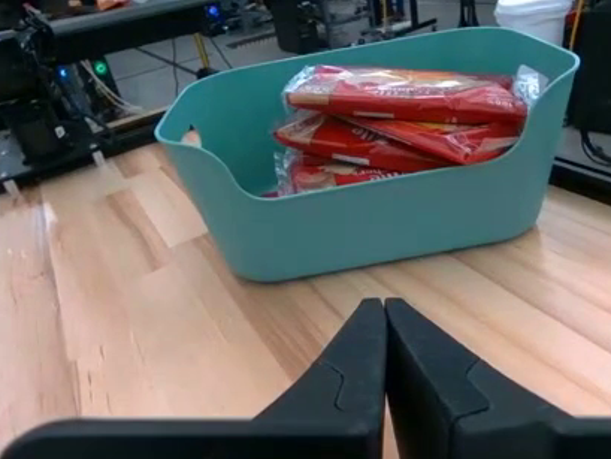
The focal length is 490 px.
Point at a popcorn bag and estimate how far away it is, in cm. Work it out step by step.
Pixel: (363, 93)
Opposite edges: (287, 86), (523, 102)
Apparent size = sqrt((523 - 287)^2 + (102 - 86)^2) = 237 px
Real size: about 16.4 cm
Depth = focal length * real size / apparent size = 490 * 16.4 / 237 = 33.9 cm
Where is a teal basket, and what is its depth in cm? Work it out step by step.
Pixel: (429, 213)
Opposite edges: (185, 187), (561, 119)
Apparent size = sqrt((561 - 185)^2 + (187 - 119)^2) = 382 px
Real size: about 24.4 cm
Depth = focal length * real size / apparent size = 490 * 24.4 / 382 = 31.3 cm
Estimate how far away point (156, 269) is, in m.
0.408
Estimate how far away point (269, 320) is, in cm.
32.9
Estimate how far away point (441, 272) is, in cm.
34.4
